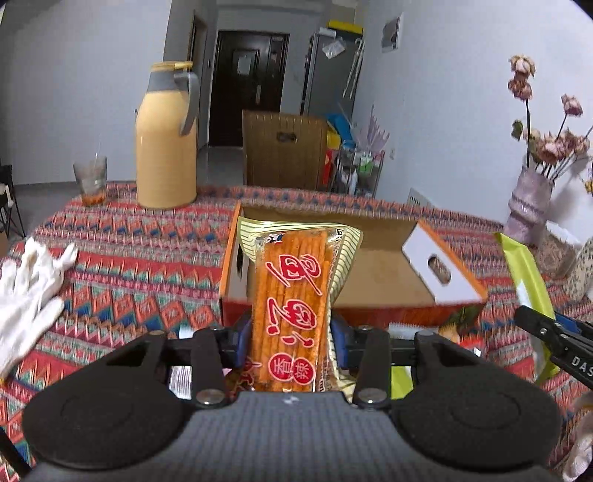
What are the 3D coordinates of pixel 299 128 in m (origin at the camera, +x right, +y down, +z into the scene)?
(0.030, -0.523, 1.145)

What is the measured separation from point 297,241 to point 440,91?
5.263ft

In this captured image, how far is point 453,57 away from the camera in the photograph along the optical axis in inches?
40.53

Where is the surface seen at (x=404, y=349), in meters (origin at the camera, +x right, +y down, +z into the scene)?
(0.044, 0.040, 0.097)

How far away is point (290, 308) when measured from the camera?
13.6 cm

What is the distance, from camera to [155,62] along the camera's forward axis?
1.93 metres

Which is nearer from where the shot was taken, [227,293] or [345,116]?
[227,293]

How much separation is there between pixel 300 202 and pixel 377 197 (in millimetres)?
1638

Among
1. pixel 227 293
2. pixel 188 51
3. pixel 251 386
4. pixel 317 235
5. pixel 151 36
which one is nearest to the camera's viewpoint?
pixel 251 386

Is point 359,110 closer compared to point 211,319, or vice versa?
point 211,319

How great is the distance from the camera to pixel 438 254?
40.4cm

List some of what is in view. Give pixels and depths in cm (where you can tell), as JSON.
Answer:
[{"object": "glass", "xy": [91, 180]}, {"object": "green packet", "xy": [526, 282], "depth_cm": 17.2}, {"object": "yellow thermos jug", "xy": [167, 141], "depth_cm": 47.1}, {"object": "open cardboard box", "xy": [386, 274], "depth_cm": 43.0}, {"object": "orange spicy-stick snack packet", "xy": [293, 297], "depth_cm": 13.9}]

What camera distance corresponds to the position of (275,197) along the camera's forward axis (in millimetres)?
647

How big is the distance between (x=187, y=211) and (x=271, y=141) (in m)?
0.70

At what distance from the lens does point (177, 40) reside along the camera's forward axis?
210.3 centimetres

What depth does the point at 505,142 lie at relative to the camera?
79.8 centimetres

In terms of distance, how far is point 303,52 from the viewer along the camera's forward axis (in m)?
3.74

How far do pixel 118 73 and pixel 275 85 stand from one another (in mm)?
2779
